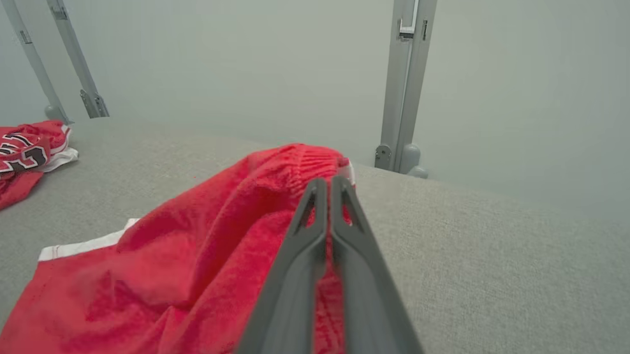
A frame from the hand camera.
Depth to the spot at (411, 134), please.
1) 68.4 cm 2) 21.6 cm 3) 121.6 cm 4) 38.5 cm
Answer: 1
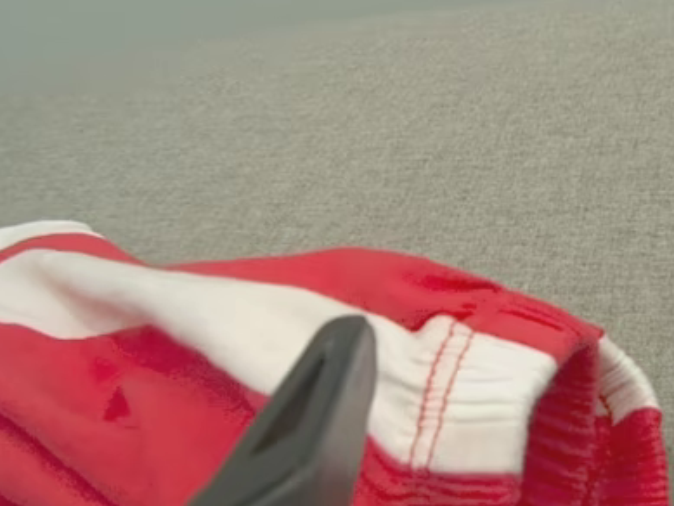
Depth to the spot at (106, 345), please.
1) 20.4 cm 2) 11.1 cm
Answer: 1
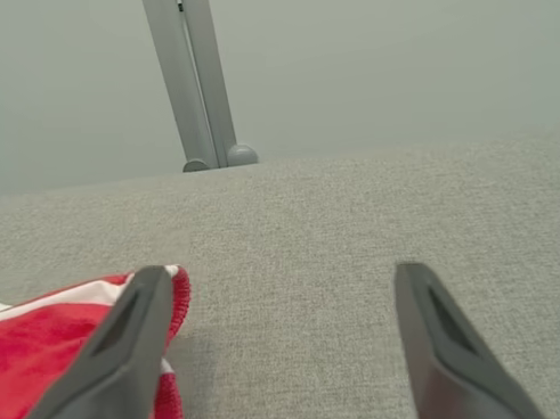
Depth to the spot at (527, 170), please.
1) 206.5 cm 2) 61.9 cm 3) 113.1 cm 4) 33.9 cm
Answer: 4
